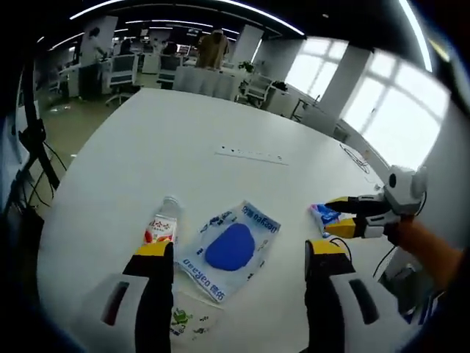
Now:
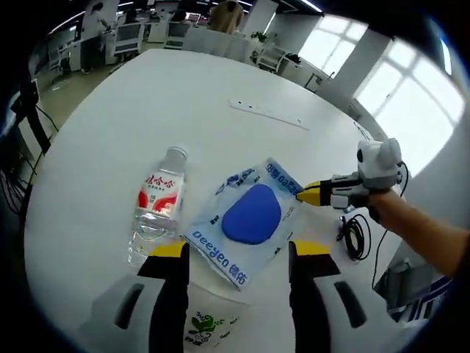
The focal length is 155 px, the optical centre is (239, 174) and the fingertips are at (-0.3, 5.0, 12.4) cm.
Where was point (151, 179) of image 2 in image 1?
[153, 223]
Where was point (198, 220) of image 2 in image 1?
[187, 252]
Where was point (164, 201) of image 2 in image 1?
[164, 238]
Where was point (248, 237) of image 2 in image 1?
[226, 264]
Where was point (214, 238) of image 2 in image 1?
[199, 265]
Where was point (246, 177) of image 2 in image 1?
[225, 218]
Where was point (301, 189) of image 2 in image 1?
[275, 223]
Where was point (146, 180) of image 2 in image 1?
[149, 223]
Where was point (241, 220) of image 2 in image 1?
[221, 251]
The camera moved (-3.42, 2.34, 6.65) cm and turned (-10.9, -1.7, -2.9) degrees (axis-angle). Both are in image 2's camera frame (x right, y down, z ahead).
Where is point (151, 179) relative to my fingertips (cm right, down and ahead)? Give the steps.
Match in image 1: (153, 223)
Lens distortion: too large to triangulate
Depth by eye ≈ 15.1 cm
Right of the camera ≈ -9.6 cm
Down from the camera ≈ 0.5 cm
From the fingertips = (right, down, depth) - fingertips = (-9.6, 0.5, 15.1) - (-0.3, 5.0, 12.4) = (-9.3, -4.5, 2.7) cm
Between the fingers? no
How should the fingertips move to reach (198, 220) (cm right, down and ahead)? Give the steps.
Match in image 1: (187, 252)
Lens distortion: too large to triangulate
Depth by eye ≈ 19.2 cm
Right of the camera ≈ -5.3 cm
Down from the camera ≈ 6.0 cm
From the fingertips = (right, down, depth) - fingertips = (-5.3, 6.0, 19.2) - (-0.3, 5.0, 12.4) = (-5.0, 1.0, 6.8) cm
Between the fingers? no
